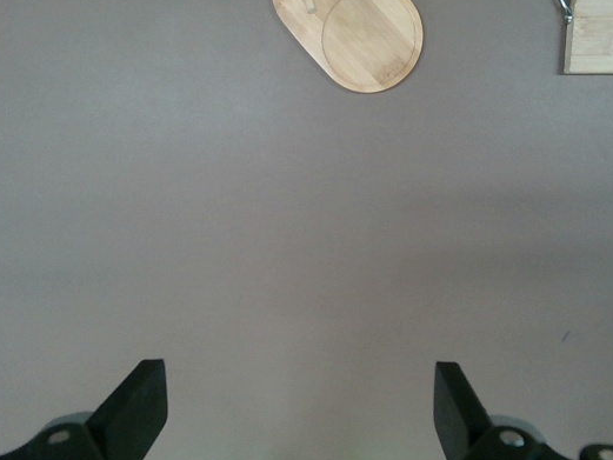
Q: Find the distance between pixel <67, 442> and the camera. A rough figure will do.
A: Around 0.11 m.
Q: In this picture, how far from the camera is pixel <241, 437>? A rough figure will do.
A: Roughly 0.72 m from the viewpoint.
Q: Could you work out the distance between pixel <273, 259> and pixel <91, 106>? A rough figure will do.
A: It comes to 0.33 m.
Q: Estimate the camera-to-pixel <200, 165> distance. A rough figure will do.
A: 0.64 m, roughly.
